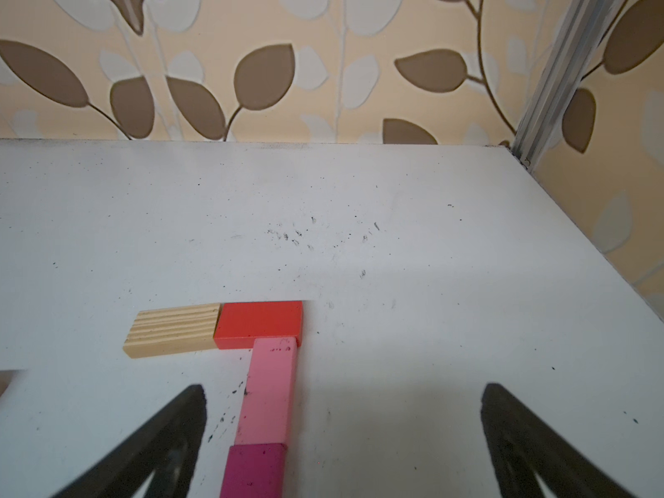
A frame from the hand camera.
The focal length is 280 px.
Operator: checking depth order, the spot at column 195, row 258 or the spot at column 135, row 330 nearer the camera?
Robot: The spot at column 135, row 330
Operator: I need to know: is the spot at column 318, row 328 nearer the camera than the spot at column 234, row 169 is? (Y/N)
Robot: Y
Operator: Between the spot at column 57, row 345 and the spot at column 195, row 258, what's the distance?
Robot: Approximately 11.6 cm
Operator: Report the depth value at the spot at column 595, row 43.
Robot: Approximately 33.4 cm
